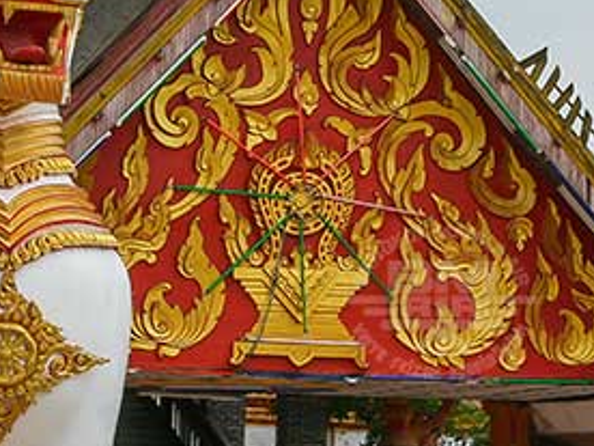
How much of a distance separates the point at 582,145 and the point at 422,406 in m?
7.55

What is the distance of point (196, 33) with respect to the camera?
66.5ft

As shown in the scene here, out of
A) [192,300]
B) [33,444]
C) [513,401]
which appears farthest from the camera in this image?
[513,401]

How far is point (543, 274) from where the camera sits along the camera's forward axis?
21517mm

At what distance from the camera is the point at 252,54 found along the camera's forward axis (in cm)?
2079

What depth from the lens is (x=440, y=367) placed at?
21249 mm

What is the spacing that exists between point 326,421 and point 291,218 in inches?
348

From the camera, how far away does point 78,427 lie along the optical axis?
17384mm

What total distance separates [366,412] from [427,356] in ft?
36.0

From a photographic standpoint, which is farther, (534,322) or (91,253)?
(534,322)

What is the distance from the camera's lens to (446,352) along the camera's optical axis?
837 inches

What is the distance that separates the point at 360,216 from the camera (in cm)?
2107

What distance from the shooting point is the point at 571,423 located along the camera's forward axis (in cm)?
2495

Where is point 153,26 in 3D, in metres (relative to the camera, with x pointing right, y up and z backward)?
(-0.82, 1.12, -20.14)

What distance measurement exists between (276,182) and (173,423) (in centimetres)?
892

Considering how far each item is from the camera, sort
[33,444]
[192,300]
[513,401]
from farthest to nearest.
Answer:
[513,401], [192,300], [33,444]

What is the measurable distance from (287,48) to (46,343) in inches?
164

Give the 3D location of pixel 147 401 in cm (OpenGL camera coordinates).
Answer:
(-128, -153, -3004)

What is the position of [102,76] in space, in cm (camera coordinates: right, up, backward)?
(-111, 84, -2007)

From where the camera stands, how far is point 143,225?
20.5m

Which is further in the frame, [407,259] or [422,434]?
[422,434]

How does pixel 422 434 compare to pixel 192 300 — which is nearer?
pixel 192 300

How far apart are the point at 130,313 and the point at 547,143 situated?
411 cm
